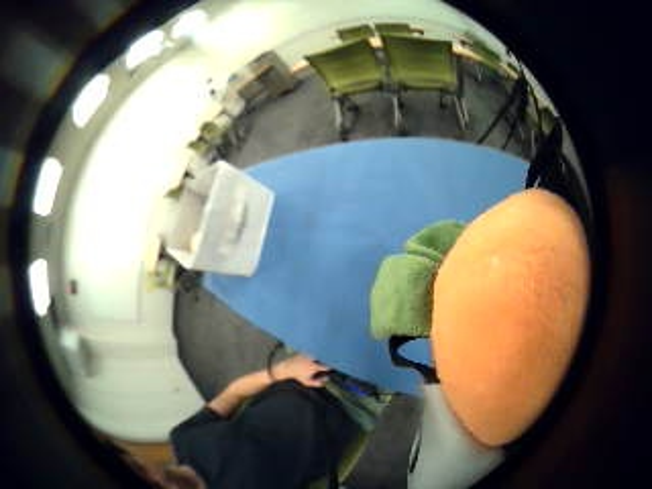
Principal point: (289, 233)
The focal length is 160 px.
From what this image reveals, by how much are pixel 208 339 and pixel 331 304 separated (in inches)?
82.75

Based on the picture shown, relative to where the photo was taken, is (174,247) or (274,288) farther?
(174,247)

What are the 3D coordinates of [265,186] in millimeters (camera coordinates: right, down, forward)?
(-70, -139, 446)

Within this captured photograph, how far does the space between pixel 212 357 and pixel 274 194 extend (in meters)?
2.136

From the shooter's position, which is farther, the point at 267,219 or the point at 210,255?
the point at 267,219

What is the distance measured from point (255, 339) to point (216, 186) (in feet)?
4.597

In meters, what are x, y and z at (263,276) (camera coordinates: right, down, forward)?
(-0.060, 0.098, 0.358)

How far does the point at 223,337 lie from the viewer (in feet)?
4.783

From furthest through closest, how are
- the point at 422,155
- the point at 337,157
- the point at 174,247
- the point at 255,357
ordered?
1. the point at 255,357
2. the point at 174,247
3. the point at 337,157
4. the point at 422,155

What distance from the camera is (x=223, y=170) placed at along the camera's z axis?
288 millimetres

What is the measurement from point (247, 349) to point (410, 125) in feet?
7.821

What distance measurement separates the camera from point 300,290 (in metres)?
0.295

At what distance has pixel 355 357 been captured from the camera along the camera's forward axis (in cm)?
20.1

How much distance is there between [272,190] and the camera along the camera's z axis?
0.425 m

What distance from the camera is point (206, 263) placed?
10.98 inches

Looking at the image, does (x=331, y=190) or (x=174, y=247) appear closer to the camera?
(x=331, y=190)

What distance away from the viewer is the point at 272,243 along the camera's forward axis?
37.1cm

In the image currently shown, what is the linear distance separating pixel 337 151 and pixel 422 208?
0.220 metres

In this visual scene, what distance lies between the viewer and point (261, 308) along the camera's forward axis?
1.099 ft

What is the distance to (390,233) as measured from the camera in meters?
0.224

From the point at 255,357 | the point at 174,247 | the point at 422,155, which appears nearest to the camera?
the point at 422,155

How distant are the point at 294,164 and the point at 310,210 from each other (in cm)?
16.0

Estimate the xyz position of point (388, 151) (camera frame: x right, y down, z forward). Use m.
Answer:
(0.190, -0.160, 0.252)
